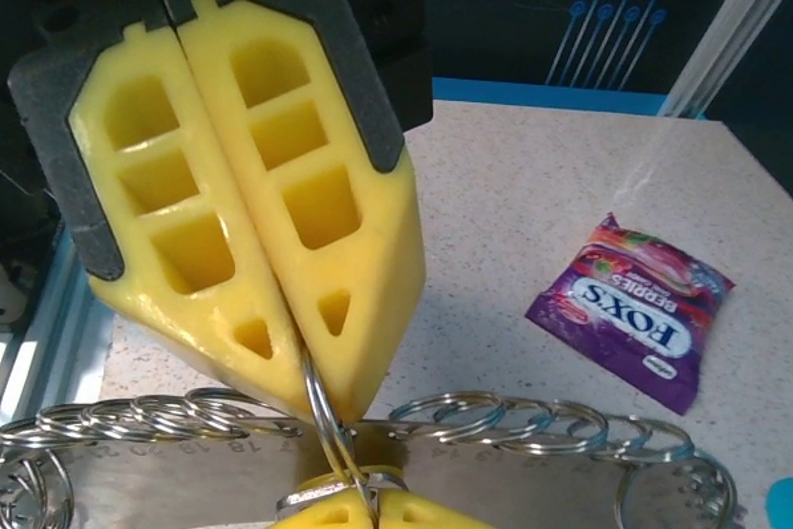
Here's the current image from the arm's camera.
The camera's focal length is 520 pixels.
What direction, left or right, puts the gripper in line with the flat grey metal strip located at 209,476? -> The answer is left.
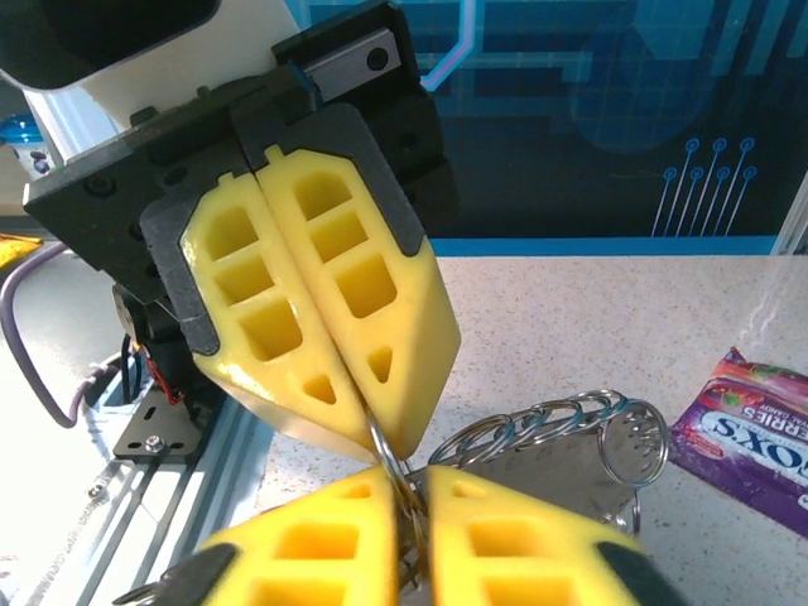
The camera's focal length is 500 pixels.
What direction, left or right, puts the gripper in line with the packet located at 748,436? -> The answer is right.
